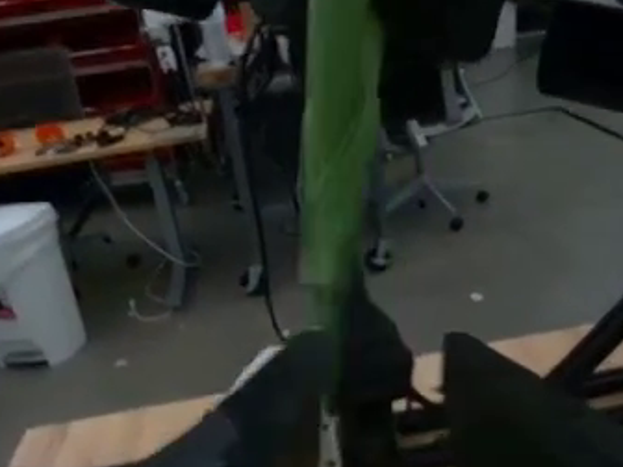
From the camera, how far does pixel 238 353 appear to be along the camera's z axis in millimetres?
2327

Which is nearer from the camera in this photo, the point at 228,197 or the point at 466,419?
the point at 466,419

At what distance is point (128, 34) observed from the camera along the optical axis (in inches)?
140.57

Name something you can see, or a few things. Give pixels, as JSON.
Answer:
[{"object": "green stem", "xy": [340, 125]}]

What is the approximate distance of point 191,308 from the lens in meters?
2.690

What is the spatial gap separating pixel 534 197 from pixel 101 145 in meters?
2.214

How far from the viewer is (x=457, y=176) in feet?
12.117

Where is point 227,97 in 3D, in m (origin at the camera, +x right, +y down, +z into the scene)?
(-0.360, -0.583, 2.627)

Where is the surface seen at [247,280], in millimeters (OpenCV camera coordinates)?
(-299, 225, 2843)

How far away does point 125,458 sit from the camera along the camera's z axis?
65.1cm

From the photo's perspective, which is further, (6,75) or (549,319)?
(6,75)

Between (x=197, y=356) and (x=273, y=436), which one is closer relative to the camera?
(x=273, y=436)

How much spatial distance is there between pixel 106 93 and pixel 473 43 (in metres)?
3.772

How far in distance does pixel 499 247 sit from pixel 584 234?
414 millimetres

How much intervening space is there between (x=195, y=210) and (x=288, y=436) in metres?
3.759

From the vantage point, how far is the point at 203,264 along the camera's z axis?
10.058 feet

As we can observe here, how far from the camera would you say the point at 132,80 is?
11.865 feet

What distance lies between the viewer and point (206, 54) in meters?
2.409
